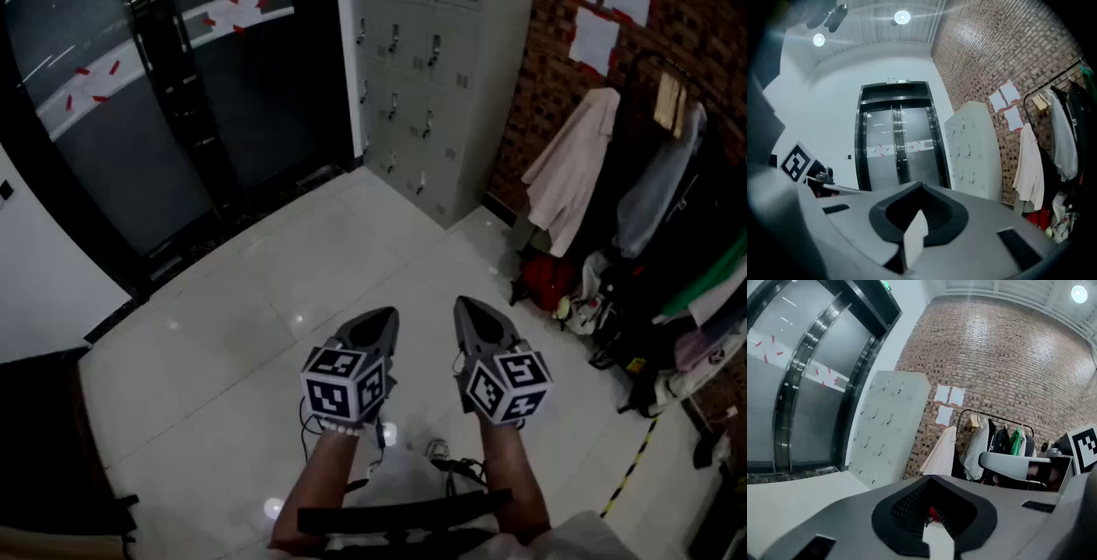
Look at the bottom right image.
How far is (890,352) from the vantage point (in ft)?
6.059

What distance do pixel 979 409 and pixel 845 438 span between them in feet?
6.989

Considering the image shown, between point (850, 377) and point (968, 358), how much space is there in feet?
6.700

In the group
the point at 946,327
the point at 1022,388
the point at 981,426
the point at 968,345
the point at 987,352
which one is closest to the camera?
the point at 981,426

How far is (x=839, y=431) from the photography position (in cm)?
149.3

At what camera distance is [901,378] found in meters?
1.442

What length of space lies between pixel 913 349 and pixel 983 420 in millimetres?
2033

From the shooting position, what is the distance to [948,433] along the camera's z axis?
1237mm

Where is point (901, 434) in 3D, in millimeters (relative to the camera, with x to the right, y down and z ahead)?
(-267, 178, 1301)

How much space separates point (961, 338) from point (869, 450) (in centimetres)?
267.5

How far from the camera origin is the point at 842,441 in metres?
1.453

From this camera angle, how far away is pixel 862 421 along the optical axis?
1.559m

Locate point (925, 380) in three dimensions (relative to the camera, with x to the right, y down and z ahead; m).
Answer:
(0.049, -0.580, 1.465)

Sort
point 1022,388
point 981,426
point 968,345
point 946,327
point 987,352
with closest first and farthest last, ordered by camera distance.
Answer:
point 981,426 → point 1022,388 → point 987,352 → point 968,345 → point 946,327

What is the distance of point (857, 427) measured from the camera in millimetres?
1583

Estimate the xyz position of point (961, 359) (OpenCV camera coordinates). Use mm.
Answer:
(705, -1110, 1633)

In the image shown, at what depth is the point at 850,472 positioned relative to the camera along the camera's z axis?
4.980 ft

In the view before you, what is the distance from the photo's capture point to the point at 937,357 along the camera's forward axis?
179.7cm

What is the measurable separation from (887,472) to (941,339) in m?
2.652

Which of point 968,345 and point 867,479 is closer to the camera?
point 867,479

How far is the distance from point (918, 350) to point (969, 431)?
1.937 meters

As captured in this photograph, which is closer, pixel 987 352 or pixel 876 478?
pixel 876 478

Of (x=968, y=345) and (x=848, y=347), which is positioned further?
(x=968, y=345)
